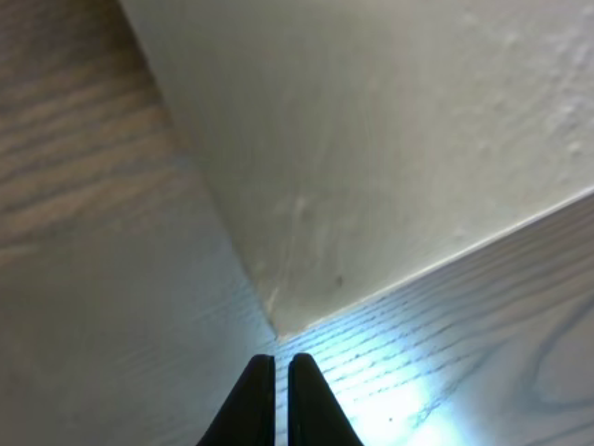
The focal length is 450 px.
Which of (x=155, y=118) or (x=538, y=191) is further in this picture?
(x=155, y=118)

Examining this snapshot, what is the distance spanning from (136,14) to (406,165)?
0.10 metres

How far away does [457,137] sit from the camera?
0.483 ft

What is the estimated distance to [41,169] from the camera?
23.2 centimetres

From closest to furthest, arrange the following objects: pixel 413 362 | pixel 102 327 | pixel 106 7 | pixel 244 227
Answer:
pixel 244 227 → pixel 106 7 → pixel 102 327 → pixel 413 362

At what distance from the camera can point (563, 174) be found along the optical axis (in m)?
0.15

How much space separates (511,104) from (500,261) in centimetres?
14.8

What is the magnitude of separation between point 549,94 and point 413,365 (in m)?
0.18

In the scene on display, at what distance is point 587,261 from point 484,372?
0.305 feet

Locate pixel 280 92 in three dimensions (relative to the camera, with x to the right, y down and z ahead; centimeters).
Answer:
(-0.5, -4.1, 14.1)

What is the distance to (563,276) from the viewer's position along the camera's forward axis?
0.28m

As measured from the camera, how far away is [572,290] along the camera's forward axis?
0.918ft

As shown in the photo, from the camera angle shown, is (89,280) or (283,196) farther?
(89,280)

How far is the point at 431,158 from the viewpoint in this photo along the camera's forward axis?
0.486ft

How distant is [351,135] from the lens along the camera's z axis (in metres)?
0.14

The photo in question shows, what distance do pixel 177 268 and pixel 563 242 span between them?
0.23m

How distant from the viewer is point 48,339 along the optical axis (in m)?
0.24

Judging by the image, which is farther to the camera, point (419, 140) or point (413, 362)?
point (413, 362)

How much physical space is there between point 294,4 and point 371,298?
0.10 meters

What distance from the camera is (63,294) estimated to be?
242 millimetres

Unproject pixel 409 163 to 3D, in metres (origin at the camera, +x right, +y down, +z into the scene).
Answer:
(0.037, -0.019, 0.148)

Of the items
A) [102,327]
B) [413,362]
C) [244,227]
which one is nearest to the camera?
[244,227]

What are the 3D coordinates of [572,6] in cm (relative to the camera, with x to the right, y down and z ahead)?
(8.9, -7.0, 14.6)
